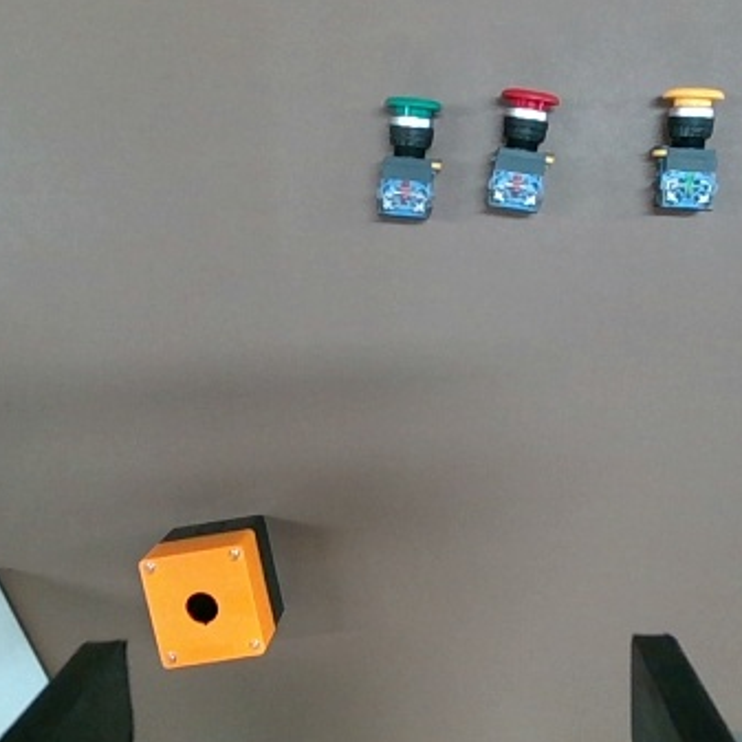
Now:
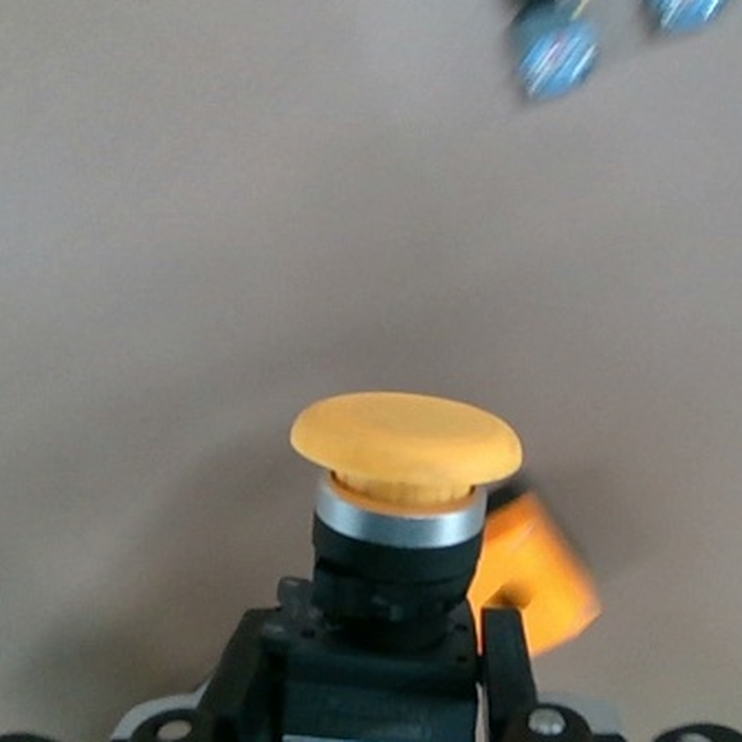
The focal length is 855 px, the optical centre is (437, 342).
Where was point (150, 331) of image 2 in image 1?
[13, 274]
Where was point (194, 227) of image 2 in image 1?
[86, 209]
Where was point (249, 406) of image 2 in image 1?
[65, 367]
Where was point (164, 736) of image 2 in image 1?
on the gripper
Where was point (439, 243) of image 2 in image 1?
[268, 299]
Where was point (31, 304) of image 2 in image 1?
out of view
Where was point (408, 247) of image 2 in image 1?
[243, 292]
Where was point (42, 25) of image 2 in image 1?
[42, 14]
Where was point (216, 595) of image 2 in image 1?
out of view
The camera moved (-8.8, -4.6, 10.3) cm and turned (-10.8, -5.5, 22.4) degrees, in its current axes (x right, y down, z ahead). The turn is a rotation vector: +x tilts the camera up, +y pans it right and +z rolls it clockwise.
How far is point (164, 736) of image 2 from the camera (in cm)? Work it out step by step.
Same point in image 1: it moves with the camera, so can't triangulate
Depth by eye ≈ 11.4 cm
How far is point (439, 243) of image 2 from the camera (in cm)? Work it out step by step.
Same point in image 1: (268, 299)
Lens distortion: small
With the camera's turn undone = (268, 299) rotated by (10.8, 5.5, -22.4) degrees = (313, 193)
Parallax in x = 313 - 439 = -126 px
Pixels from centre = 313 - 437 = -124 px
Depth = (focal length * move right - pixels from centre * move ahead) / parallax = (855 * (-8.8) - (-124) * 10.3) / (-126) = (-7524 - (-1277.2)) / (-126) = -6246.8 / (-126) = 49.6 cm
